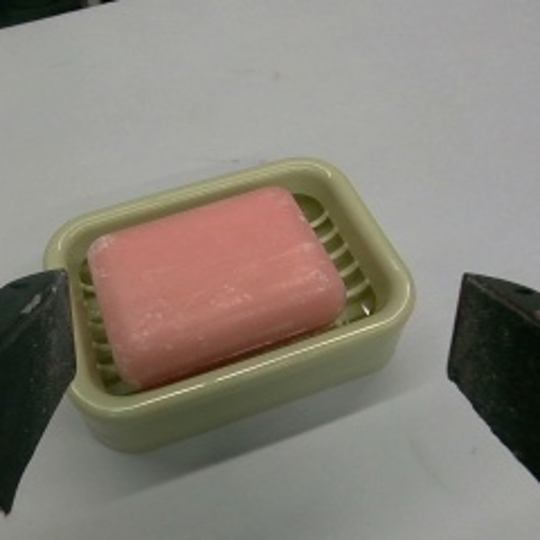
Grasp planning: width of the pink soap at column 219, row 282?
In reality, the pink soap at column 219, row 282 is 52 mm wide.

